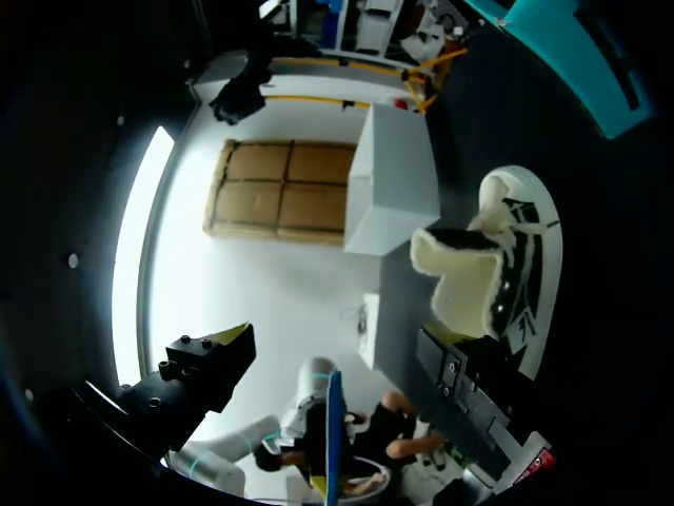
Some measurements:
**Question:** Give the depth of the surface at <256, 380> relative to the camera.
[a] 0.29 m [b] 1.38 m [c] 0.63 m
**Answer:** b

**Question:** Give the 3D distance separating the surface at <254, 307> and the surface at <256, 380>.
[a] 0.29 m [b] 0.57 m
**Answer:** b

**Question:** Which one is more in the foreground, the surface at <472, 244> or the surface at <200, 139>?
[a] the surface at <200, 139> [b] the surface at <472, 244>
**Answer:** b

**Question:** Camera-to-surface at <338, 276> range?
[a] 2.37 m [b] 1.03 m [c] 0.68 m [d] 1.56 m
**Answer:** d

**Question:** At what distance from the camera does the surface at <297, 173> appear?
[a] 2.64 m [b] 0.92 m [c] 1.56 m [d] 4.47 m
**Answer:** c

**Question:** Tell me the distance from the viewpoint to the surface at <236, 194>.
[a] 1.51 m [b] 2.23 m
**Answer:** a

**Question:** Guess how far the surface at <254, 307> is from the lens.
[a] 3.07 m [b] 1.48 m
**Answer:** b

